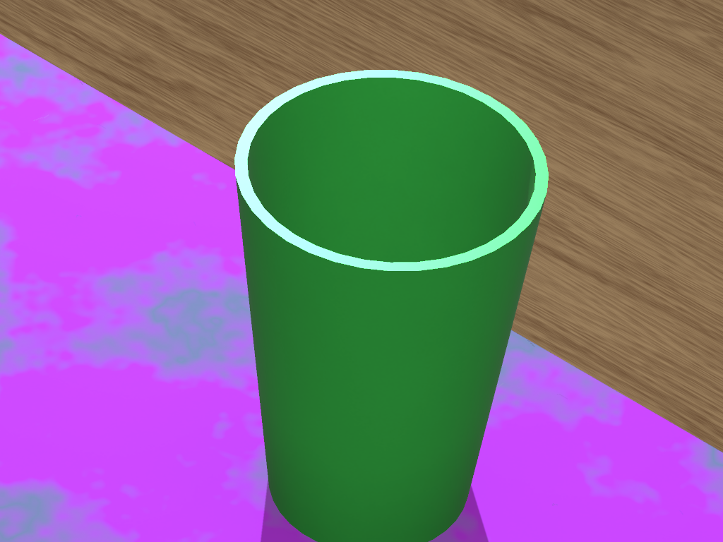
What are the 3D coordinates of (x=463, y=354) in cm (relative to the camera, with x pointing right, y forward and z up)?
(2.4, 74.0, -2.0)

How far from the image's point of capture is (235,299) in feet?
2.81

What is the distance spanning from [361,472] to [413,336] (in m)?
0.05

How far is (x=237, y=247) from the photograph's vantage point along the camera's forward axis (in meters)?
0.87

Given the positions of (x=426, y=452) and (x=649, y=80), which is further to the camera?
(x=649, y=80)

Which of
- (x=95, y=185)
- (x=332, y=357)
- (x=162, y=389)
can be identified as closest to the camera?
(x=332, y=357)

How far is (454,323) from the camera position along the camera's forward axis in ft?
2.39

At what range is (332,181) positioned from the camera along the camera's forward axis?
2.550 ft

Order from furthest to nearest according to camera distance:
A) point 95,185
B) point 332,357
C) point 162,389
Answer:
1. point 95,185
2. point 162,389
3. point 332,357

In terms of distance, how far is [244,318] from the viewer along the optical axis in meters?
0.85

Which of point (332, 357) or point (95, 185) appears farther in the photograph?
point (95, 185)

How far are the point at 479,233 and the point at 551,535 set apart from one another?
0.267 feet

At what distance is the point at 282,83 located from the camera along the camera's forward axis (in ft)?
7.17

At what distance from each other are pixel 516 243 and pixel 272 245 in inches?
2.22

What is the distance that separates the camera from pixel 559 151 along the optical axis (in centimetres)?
214.4

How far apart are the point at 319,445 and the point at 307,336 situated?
3.8 cm

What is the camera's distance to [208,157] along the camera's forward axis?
0.90m

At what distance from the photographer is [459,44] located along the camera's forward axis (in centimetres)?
222.9

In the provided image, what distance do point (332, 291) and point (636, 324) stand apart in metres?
1.31

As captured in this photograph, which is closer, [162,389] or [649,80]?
[162,389]

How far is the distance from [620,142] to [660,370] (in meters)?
0.23

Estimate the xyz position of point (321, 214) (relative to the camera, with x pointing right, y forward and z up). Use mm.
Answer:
(-10, 782, 14)

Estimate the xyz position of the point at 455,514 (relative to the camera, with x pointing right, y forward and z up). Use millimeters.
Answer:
(24, 795, -62)
